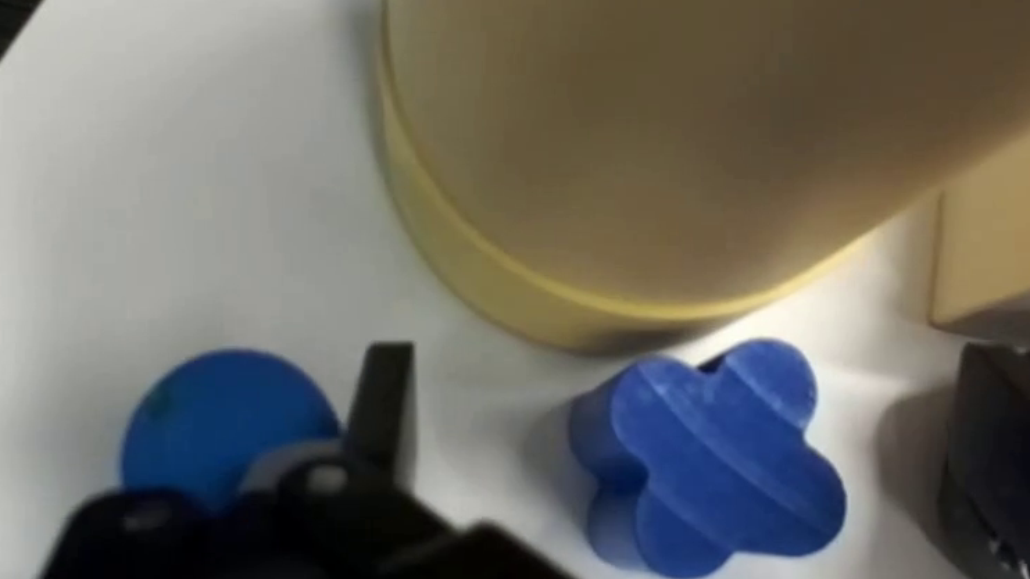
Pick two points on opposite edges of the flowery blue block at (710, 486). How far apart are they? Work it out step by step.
Real span ≈ 3.3 cm
Edge pixels: (684, 363), (726, 561)
Apparent span = √((726 − 684)² + (561 − 363)²) = 202 px
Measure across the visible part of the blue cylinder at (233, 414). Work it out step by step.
Real span ≈ 2.8 cm
Edge pixels: (120, 484), (304, 372)
Apparent span = √((304 − 120)² + (484 − 372)²) = 215 px
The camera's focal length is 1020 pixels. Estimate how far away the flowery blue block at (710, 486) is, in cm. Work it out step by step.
Distance = focal length × real span / apparent span = 1020 × 3.3 / 202 = 16.7 cm
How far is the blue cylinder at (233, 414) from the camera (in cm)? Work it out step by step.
Distance = focal length × real span / apparent span = 1020 × 2.8 / 215 = 13.3 cm
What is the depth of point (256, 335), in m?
0.205
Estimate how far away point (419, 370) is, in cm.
20.6
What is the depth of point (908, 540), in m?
0.208
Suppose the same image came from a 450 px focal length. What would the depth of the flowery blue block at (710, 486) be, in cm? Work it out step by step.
Distance = focal length × real span / apparent span = 450 × 3.3 / 202 = 7.4 cm
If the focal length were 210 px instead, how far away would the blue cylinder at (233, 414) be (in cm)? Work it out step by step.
Distance = focal length × real span / apparent span = 210 × 2.8 / 215 = 2.7 cm
